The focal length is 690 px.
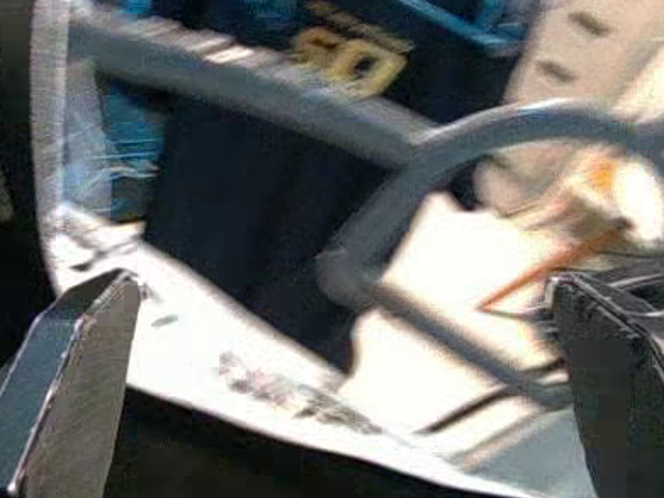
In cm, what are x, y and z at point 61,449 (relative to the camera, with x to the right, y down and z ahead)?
(-3.0, 2.2, 7.7)

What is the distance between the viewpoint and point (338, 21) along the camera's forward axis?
2.363 feet

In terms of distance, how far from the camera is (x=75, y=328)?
85 millimetres

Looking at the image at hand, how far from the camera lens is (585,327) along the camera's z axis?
0.343ft

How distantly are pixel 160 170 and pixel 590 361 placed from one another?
0.744 meters

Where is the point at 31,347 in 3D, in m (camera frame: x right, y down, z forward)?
(-0.036, 0.012, 0.083)

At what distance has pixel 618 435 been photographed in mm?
92

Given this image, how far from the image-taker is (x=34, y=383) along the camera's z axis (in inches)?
3.05

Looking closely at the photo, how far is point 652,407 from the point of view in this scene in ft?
0.277

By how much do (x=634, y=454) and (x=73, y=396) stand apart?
6.8 centimetres

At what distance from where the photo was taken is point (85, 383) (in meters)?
0.085

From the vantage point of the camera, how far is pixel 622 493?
3.57 inches

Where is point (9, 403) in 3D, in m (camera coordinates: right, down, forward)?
(-0.035, 0.017, 0.076)

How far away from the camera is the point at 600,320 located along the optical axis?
0.325 ft
